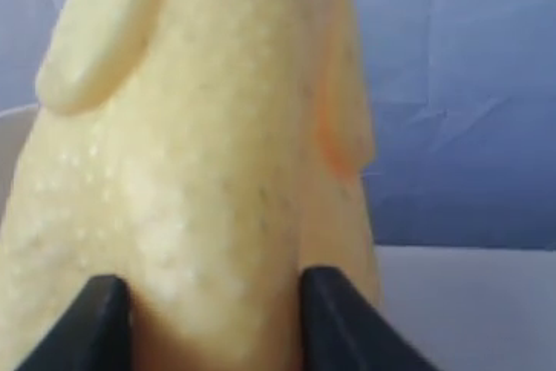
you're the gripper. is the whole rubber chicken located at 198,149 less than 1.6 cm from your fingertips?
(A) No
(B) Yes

(A) No

